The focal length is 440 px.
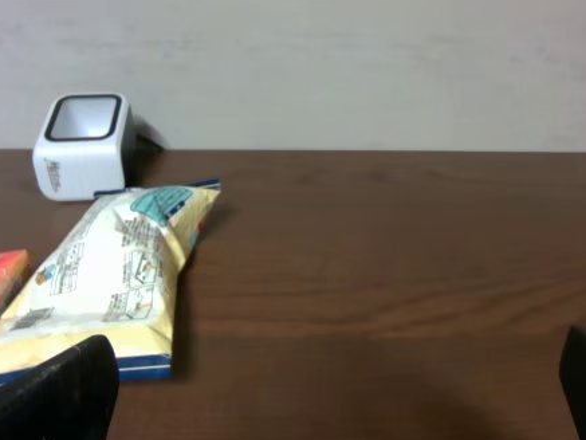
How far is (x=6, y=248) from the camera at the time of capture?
1.422 ft

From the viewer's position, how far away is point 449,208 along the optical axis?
1.556ft

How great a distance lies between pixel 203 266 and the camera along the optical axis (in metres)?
0.40

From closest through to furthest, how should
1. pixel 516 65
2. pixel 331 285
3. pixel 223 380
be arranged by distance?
1. pixel 223 380
2. pixel 331 285
3. pixel 516 65

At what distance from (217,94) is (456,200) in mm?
336

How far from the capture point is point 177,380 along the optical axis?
0.971 feet

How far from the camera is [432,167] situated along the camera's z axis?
568 mm

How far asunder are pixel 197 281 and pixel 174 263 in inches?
1.12

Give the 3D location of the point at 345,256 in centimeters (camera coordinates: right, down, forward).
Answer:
(5.0, 3.4, 40.5)

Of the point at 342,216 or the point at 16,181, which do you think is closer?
the point at 342,216

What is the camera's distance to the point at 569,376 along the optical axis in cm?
8.8

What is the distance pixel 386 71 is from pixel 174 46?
0.27 m

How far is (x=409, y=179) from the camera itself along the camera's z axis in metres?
0.54

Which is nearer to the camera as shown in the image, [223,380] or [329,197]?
[223,380]

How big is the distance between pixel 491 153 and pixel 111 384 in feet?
2.02

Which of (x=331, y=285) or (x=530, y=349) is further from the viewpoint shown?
(x=331, y=285)

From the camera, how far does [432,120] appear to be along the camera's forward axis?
592mm

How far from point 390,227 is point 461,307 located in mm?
127

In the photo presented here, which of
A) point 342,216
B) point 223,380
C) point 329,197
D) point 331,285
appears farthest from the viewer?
point 329,197

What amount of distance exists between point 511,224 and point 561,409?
0.23m

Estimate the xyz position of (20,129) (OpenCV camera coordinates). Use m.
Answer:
(-0.368, -0.123, 0.621)

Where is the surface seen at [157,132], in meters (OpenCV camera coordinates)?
(-0.185, -0.121, 0.616)

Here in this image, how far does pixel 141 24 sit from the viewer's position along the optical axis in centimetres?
54.2
